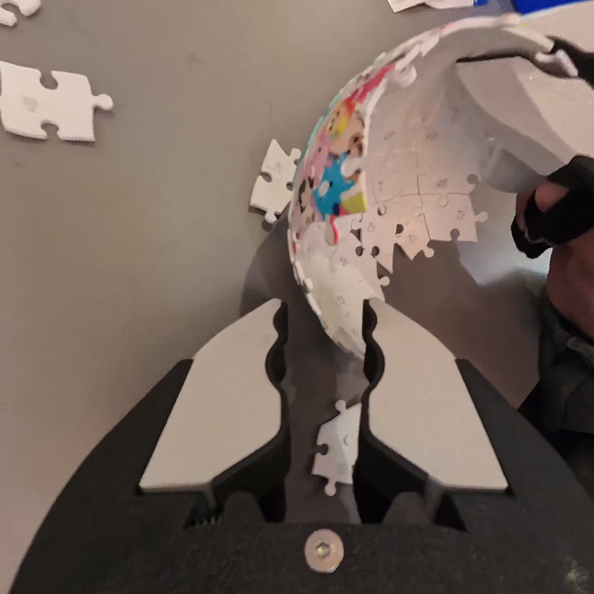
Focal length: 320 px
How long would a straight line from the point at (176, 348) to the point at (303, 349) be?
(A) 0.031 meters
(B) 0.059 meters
B
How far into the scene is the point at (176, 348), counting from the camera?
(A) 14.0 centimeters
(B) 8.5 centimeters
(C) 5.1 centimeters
A
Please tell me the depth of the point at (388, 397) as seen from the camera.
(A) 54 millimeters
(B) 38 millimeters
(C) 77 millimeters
C
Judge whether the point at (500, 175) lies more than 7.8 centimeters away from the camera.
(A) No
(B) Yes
B
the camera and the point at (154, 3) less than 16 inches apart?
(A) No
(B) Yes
B
